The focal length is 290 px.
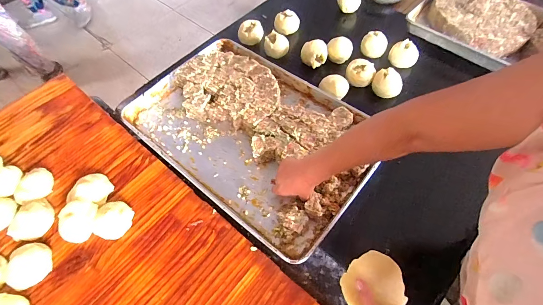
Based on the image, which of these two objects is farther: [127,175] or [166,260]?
[127,175]

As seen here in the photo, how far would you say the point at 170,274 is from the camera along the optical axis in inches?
21.96

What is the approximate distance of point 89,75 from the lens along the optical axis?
1.835 metres

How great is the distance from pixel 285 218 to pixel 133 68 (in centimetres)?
180.8

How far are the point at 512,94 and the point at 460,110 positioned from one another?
5.1 centimetres

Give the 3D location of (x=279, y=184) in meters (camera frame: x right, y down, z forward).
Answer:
(0.016, 0.064, 0.584)

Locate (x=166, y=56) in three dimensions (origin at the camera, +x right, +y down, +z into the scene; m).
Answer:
(-0.746, -0.681, 2.058)

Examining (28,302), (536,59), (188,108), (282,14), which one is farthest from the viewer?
(282,14)

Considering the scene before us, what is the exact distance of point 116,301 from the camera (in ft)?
1.756

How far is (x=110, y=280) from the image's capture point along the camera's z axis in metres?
0.555

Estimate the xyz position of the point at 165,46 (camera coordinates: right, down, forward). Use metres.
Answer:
(-0.763, -0.766, 2.075)

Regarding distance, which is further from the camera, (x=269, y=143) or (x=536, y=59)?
(x=269, y=143)

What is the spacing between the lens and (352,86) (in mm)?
850

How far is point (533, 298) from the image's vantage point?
277mm

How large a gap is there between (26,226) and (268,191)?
0.512m

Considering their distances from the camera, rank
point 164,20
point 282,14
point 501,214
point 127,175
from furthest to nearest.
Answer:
point 164,20 > point 282,14 > point 127,175 > point 501,214

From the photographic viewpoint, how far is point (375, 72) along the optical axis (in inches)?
32.34

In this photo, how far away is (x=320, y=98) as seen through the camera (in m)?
0.793

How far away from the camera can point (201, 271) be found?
556mm

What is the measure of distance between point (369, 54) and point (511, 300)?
2.505ft

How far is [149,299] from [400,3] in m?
1.187

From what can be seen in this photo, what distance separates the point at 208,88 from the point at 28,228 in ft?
1.657

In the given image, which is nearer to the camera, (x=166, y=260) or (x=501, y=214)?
(x=501, y=214)
